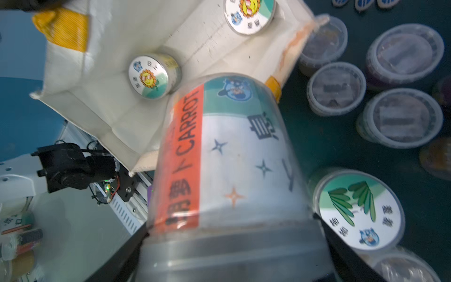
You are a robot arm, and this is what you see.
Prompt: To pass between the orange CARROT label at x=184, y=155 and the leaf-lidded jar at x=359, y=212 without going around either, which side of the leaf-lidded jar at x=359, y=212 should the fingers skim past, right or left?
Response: left

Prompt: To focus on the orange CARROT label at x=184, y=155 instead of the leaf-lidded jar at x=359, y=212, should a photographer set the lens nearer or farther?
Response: nearer

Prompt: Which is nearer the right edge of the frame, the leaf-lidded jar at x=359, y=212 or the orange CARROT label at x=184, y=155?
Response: the leaf-lidded jar

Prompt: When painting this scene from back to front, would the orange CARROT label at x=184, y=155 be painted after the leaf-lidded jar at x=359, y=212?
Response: yes

